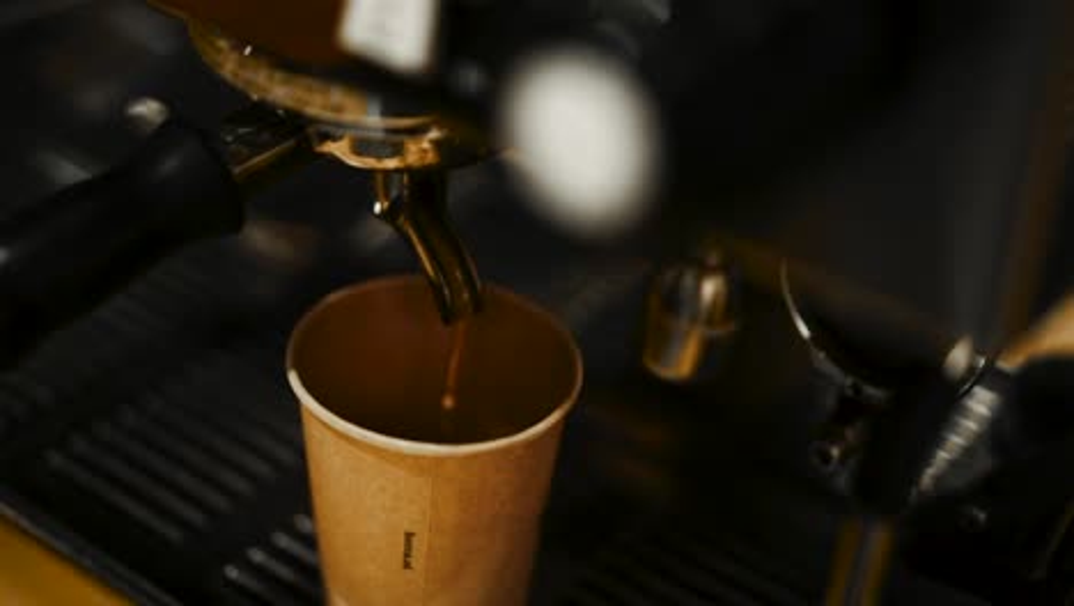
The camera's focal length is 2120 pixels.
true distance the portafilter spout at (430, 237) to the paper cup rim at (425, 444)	6 cm
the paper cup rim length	8 cm
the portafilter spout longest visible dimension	5 cm
